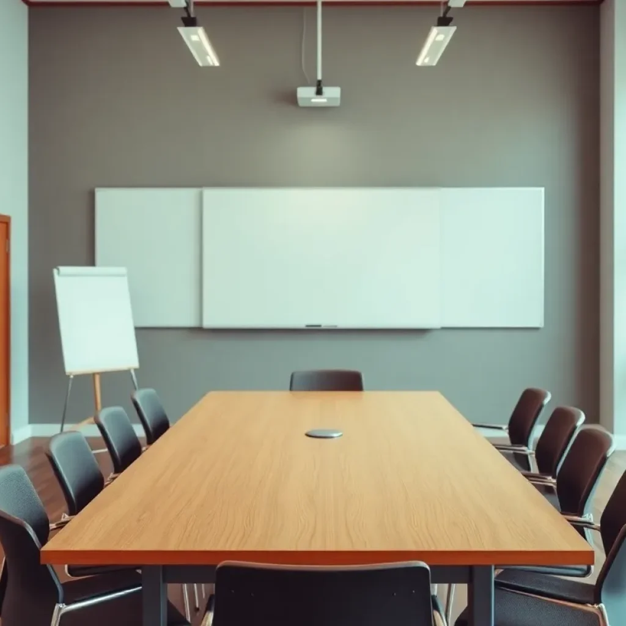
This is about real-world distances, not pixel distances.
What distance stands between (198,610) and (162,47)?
5260mm

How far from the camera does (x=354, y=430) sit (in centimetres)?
320

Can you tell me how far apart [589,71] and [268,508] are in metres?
5.94

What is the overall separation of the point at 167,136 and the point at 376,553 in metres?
5.54

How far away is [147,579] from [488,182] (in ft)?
18.0

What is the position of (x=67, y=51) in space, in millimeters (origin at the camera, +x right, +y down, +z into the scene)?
(-2381, -2541, 6520)

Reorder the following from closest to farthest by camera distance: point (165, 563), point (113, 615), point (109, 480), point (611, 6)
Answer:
1. point (165, 563)
2. point (113, 615)
3. point (109, 480)
4. point (611, 6)

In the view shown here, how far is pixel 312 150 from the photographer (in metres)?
6.48

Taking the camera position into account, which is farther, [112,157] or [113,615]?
[112,157]

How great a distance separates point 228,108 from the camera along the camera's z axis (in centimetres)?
650

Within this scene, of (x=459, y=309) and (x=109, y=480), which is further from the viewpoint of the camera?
(x=459, y=309)

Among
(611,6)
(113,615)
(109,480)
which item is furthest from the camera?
(611,6)

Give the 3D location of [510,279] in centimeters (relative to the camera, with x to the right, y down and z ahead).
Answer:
(189, -32, 643)

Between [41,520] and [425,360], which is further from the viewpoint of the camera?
[425,360]

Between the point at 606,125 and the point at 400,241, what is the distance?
219cm

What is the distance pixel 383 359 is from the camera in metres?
6.50

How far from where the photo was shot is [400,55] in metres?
6.46

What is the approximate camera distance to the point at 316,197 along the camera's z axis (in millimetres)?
6422

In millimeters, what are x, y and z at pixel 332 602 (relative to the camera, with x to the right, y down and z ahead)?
(44, 639, 1484)

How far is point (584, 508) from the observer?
257 centimetres

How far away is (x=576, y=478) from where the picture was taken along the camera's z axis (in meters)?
2.76

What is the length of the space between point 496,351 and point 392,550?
501 centimetres

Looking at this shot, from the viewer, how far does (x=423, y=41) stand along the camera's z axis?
651 centimetres
